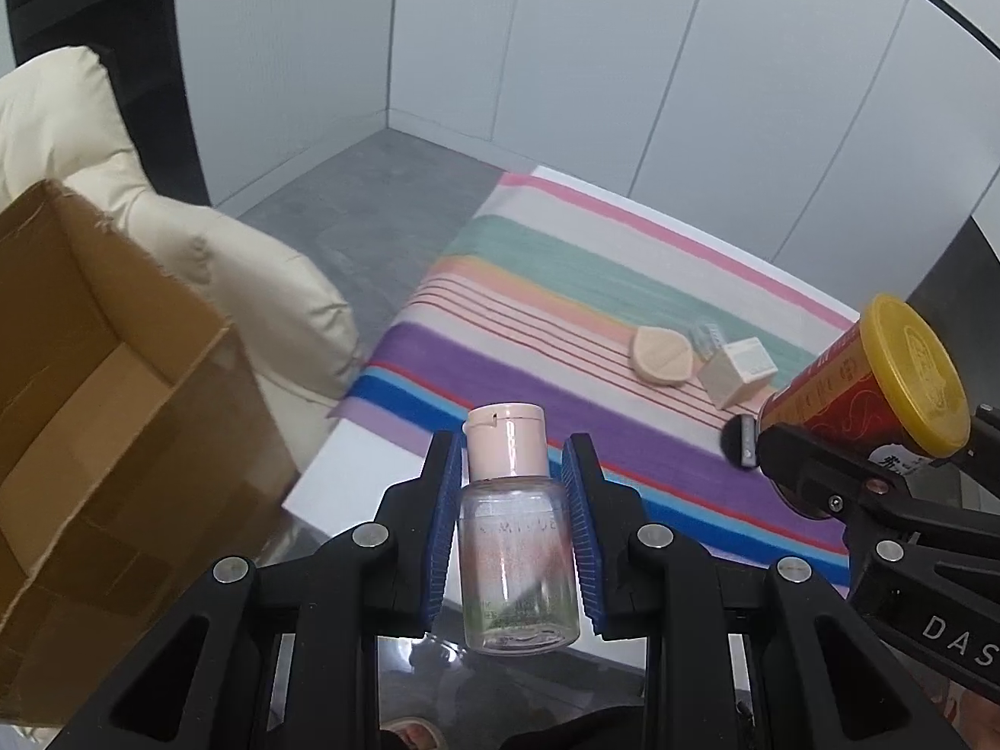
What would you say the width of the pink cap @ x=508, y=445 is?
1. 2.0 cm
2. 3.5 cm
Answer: 1
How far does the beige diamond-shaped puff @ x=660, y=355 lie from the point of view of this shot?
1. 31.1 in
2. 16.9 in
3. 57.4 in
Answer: 2
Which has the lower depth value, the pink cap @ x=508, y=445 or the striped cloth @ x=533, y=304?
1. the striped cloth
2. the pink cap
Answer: 2
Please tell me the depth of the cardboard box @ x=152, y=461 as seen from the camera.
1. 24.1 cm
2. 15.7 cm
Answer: 2
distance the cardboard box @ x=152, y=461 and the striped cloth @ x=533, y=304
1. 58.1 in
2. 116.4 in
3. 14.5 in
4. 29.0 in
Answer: 3
